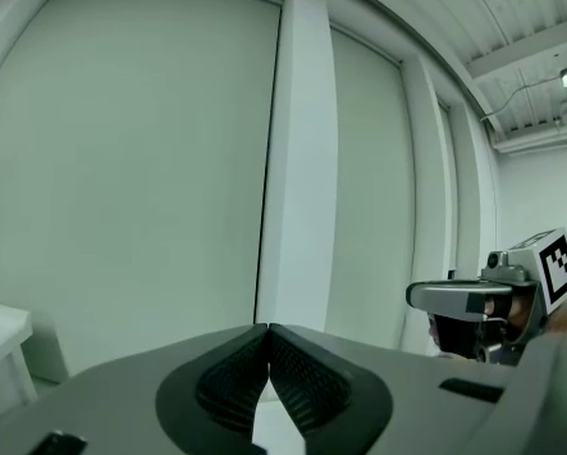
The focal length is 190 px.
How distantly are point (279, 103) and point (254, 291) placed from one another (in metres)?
0.771

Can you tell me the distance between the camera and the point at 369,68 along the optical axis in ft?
3.570

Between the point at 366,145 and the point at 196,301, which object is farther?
the point at 366,145

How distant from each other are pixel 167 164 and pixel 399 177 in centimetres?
127.9

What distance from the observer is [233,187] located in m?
0.703

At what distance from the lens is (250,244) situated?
0.727m

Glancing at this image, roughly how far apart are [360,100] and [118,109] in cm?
123.8

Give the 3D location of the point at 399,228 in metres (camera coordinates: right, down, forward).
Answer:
(0.723, 0.007, 1.118)

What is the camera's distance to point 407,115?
1.235 meters

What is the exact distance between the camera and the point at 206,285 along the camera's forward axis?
0.653 meters

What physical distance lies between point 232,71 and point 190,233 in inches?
28.95

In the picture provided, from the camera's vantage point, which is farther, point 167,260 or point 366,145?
point 366,145

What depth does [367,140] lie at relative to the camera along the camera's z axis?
3.342 feet

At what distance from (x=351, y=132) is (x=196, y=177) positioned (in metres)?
0.823

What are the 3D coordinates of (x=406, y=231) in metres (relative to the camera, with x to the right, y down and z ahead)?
(0.791, 0.024, 1.148)

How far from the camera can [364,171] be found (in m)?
0.991

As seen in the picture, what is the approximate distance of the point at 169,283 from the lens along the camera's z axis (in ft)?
1.956

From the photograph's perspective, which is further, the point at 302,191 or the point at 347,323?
the point at 347,323

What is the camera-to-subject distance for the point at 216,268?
67.0cm

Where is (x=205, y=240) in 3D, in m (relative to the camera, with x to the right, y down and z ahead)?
(-0.279, 0.046, 0.655)

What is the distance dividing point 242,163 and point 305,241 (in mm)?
385
